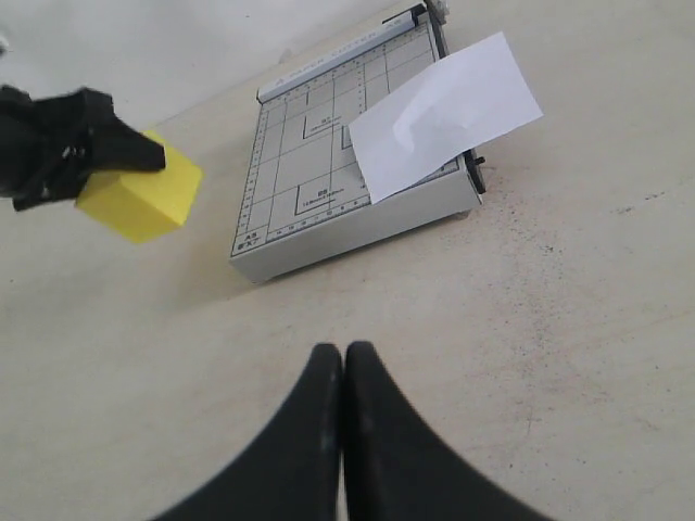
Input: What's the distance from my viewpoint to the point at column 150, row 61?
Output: 66.7 cm
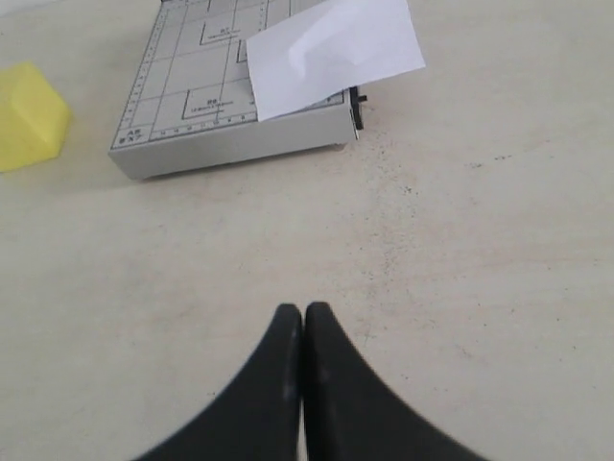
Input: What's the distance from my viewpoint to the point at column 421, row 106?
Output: 34.3 cm
